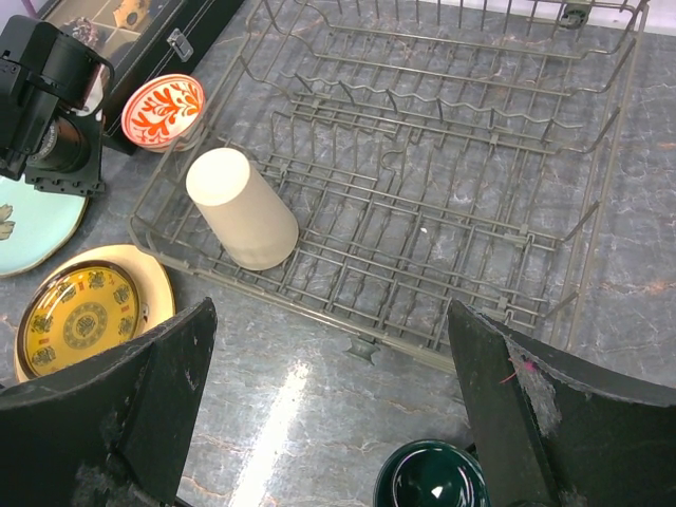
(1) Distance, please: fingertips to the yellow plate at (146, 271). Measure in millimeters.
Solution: My estimate: 396 millimeters.
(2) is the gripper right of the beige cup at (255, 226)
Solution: Yes
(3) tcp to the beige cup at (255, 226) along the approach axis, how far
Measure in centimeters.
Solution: Around 19.7 centimeters forward.
